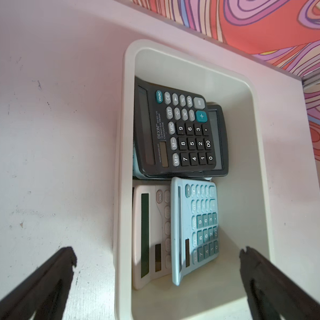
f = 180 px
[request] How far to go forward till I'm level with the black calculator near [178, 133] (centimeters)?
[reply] 18.6 cm
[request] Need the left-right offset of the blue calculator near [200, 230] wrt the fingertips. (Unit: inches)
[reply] right by 2.7 in
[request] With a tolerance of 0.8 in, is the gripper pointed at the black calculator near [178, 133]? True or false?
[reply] false
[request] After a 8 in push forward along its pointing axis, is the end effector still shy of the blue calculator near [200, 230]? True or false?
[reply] false
